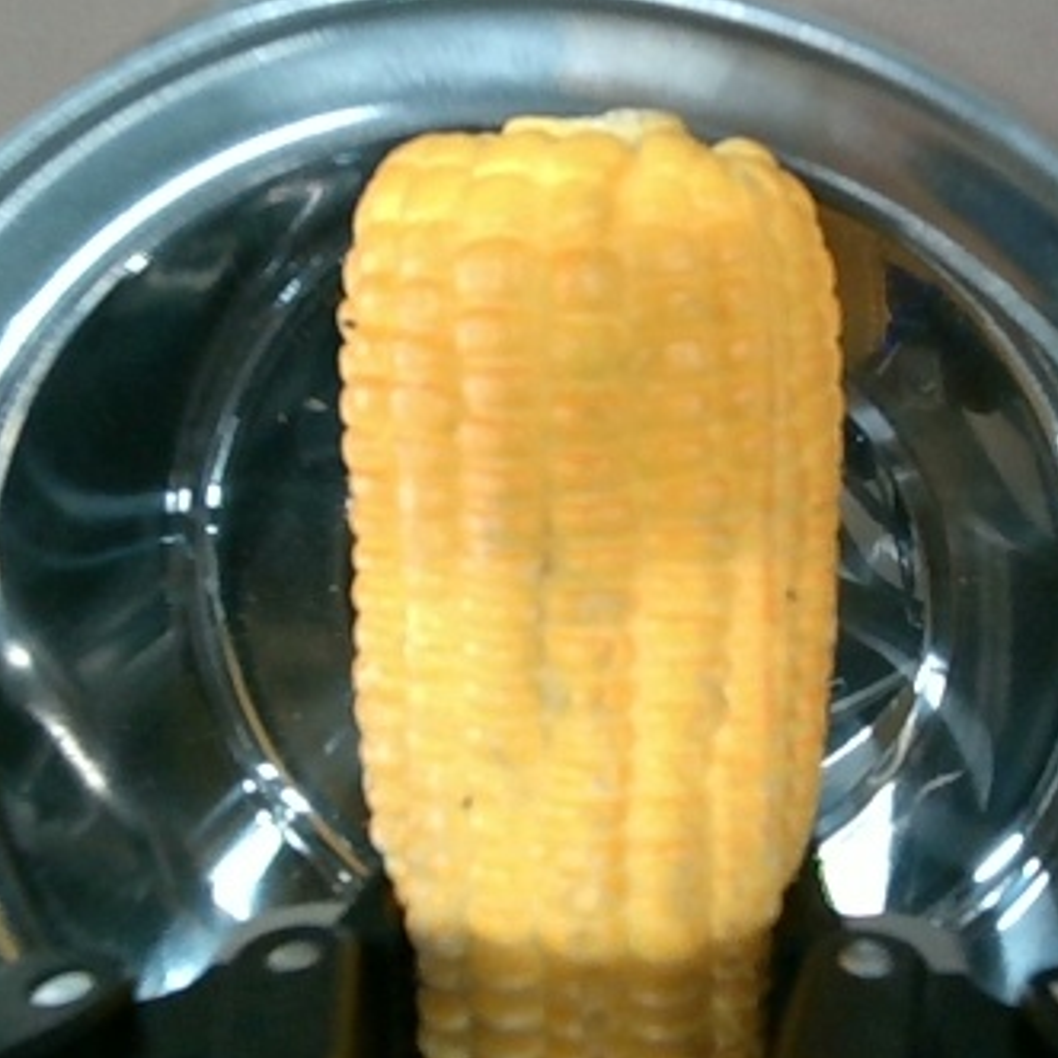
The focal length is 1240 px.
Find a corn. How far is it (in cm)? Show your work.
Position in the image: (589, 359)
Endpoints: (355, 650), (831, 637)
Size in pixels = √((831 - 355)² + (650 - 637)²) = 476 px
Physical size ≈ 4.8 cm
Distance = focal length · physical size / size in pixels = 1240 · 4.8 / 476 = 12.5 cm
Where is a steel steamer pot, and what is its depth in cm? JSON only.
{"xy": [1046, 615], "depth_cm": 21.3}
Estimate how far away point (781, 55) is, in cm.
14.1
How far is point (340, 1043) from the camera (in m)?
0.102
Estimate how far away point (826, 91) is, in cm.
14.3
